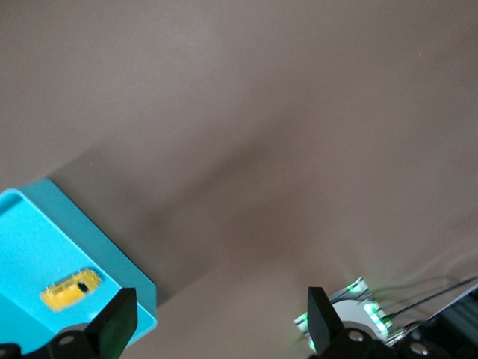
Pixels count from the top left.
**Is the 4 centimeters finger gap wide enough to fit the yellow beetle car? Return JSON.**
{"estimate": false}

**Relative to where the yellow beetle car is in the frame, is the teal bin at x=50, y=241 up or down? Return JSON.**
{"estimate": "up"}

**To place the yellow beetle car at the horizontal centre of the image, should we move it left or right? Return JSON.**
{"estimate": "right"}

